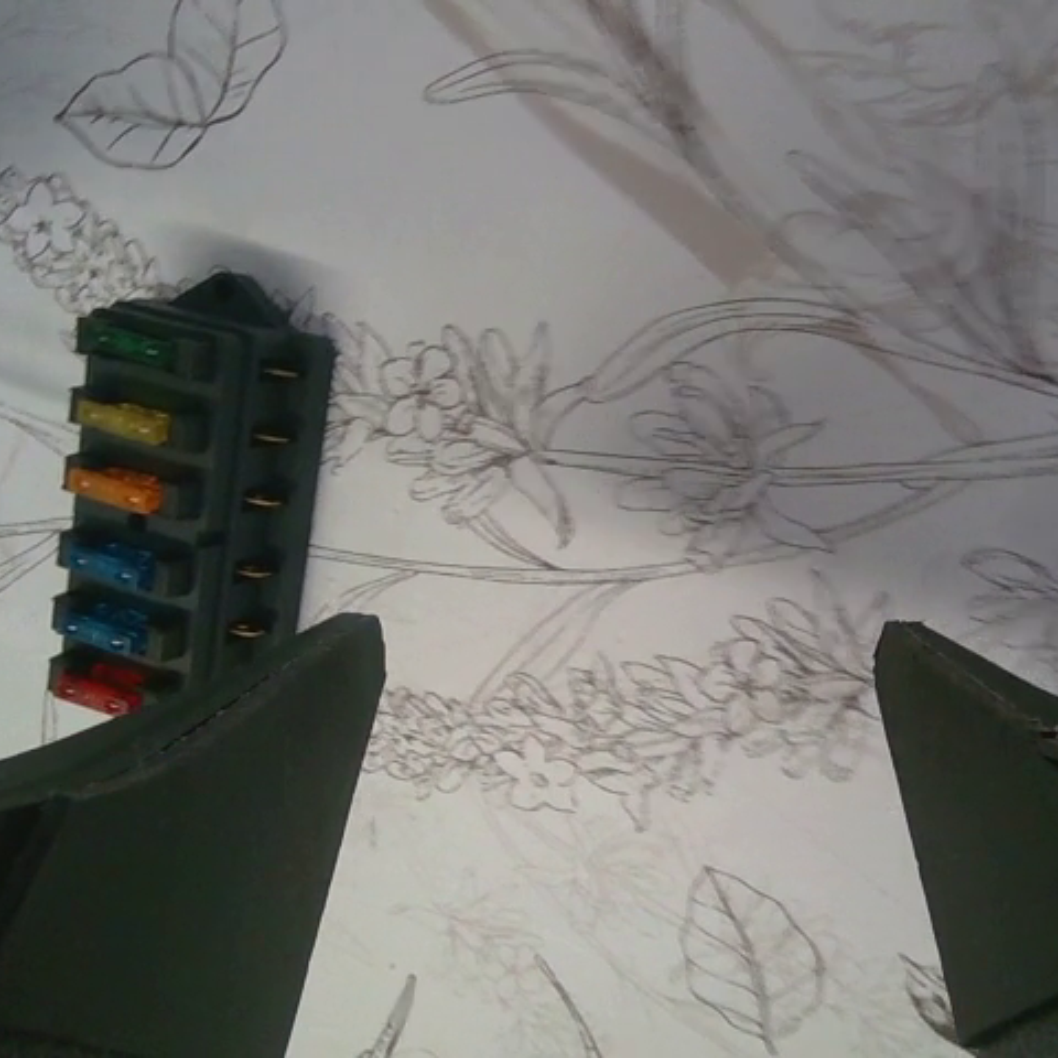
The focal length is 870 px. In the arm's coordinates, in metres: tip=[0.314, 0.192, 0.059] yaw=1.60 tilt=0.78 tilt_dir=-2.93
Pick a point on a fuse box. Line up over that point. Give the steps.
Fuse box: pixel (201, 397)
Where the gripper would land: (659, 586)
Offset right in the image ~ -0.094 m
Offset up in the image ~ 0.043 m
Image right, in the arm's axes = (cos(yaw), sin(yaw)) = (cos(1.60), sin(1.60)) = (-0.029, 1.000)
Image up, in the arm's axes = (-sin(yaw), cos(yaw)) = (-1.000, -0.029)
Move = offset right * image right + offset up * image up = -0.094 * (-0.029, 1.000) + 0.043 * (-1.000, -0.029) = (-0.040, -0.095) m
New position = tip + move = (0.314, 0.192) + (-0.040, -0.095) = (0.274, 0.097) m
Distance to move = sqrt((-0.040)**2 + (-0.095)**2) = 0.103 m
Lined up already (within 0.02 m)? 0.103 >= 0.02, so no
